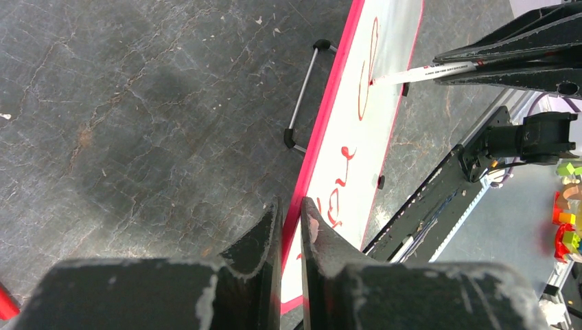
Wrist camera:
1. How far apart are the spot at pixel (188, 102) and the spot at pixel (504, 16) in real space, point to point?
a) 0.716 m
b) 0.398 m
a
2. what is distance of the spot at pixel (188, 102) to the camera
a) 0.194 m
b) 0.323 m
b
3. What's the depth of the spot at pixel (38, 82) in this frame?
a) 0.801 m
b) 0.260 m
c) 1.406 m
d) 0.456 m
b
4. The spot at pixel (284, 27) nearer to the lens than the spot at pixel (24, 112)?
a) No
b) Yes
a
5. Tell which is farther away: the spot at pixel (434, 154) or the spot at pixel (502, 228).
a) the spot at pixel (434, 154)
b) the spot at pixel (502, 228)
b
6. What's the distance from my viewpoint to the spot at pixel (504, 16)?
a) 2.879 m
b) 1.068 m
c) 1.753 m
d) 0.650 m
d
